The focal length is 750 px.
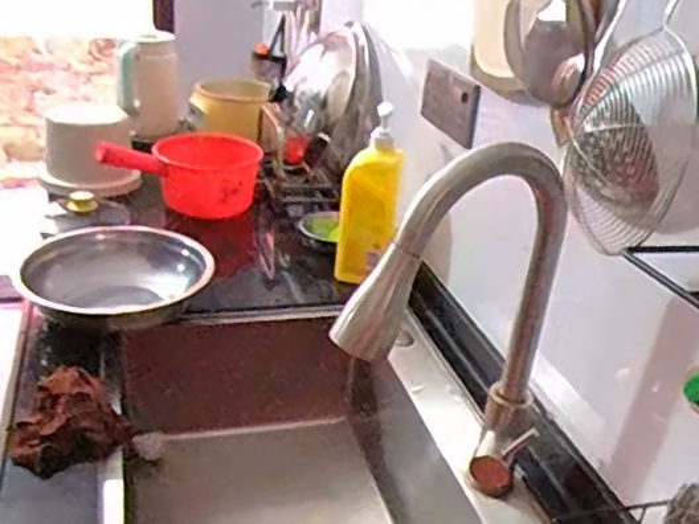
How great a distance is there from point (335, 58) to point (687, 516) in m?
1.121

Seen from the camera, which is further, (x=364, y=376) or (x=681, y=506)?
(x=364, y=376)

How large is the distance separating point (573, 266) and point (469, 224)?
1.198 ft

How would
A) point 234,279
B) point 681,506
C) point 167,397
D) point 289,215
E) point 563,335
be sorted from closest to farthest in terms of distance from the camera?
point 681,506 → point 563,335 → point 167,397 → point 234,279 → point 289,215

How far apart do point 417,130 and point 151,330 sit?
0.488 metres

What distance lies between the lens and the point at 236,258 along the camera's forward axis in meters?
1.634

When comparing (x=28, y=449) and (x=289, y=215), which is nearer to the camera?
(x=28, y=449)

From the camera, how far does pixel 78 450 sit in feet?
2.608

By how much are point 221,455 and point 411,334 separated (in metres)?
0.361

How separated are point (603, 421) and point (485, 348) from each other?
16.33 inches

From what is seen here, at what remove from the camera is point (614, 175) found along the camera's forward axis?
25.64 inches

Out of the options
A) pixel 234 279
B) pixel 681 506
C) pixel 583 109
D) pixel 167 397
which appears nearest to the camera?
pixel 681 506

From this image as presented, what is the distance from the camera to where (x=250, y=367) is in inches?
43.34

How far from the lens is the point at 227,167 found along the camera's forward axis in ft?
4.319

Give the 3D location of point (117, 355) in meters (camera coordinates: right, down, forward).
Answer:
(-0.312, 0.125, 1.001)

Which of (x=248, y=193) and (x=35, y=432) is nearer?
(x=35, y=432)

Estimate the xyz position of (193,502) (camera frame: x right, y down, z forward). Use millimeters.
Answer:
(-245, 378, 1175)

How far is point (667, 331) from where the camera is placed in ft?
2.150

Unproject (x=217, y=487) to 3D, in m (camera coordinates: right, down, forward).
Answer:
(-0.207, 0.355, 1.175)

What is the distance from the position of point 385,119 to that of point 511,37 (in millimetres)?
422

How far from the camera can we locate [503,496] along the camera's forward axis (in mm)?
815

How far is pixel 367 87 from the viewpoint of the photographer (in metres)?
1.378

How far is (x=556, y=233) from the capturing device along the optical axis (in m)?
0.676
